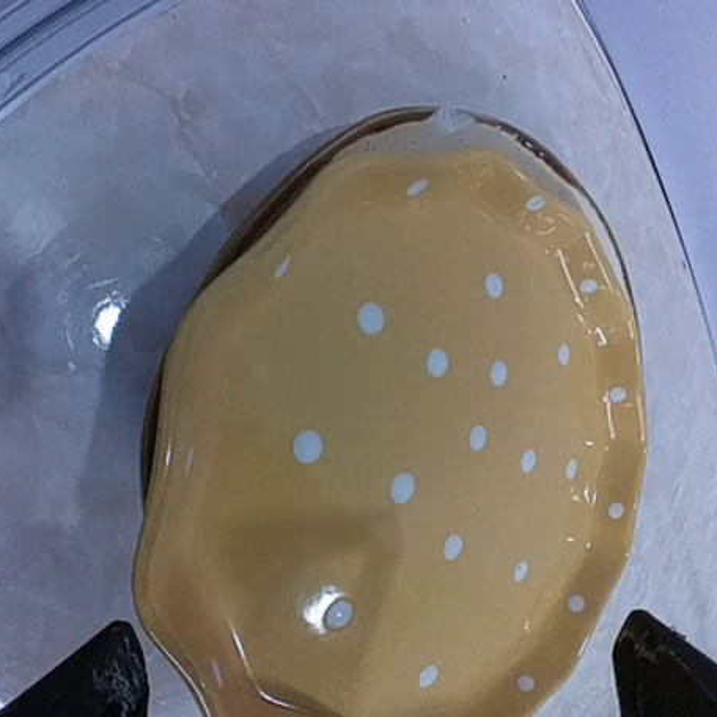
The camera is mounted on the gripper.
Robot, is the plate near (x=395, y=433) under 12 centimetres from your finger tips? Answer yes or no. yes
